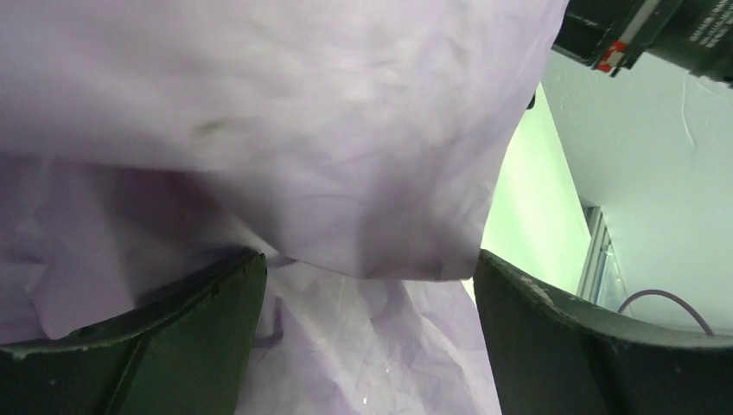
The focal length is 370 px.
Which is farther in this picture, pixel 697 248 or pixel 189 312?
pixel 697 248

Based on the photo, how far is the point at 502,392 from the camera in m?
0.12

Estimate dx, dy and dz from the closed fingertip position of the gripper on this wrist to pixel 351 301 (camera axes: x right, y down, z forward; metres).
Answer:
(-0.010, 0.032, 0.057)

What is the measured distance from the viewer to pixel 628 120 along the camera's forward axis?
540mm

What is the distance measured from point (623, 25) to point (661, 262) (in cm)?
57.0

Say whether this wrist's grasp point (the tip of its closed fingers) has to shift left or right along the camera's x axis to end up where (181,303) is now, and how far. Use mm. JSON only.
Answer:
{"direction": "left", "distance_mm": 45}

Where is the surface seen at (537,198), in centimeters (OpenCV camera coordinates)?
(19.3, -1.2, 43.7)

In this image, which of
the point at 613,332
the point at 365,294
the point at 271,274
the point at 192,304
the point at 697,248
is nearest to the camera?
the point at 613,332

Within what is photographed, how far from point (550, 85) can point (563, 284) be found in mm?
302

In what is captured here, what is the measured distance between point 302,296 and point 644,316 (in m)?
0.81

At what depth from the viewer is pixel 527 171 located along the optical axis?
1.390 ft

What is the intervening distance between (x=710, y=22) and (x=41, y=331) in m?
0.35

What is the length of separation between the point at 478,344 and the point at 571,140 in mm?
457

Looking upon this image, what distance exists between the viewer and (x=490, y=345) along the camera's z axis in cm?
12.5

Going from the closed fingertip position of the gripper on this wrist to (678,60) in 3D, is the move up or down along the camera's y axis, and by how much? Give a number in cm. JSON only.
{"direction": "up", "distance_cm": 11.6}

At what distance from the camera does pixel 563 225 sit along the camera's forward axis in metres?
0.50

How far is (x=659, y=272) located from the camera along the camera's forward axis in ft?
2.16

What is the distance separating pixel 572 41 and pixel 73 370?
0.32m

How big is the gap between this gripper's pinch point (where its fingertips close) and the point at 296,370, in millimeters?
72

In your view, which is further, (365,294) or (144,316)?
(365,294)

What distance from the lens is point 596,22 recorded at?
0.26m

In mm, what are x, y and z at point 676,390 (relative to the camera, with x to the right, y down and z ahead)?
(42, 25, 52)

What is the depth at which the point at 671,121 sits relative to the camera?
0.51m

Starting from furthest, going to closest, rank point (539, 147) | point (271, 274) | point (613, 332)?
1. point (539, 147)
2. point (271, 274)
3. point (613, 332)

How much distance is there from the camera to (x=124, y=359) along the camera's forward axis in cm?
6.4

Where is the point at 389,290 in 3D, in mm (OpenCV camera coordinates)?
(10, 49, 224)

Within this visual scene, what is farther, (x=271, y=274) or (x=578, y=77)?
(x=578, y=77)
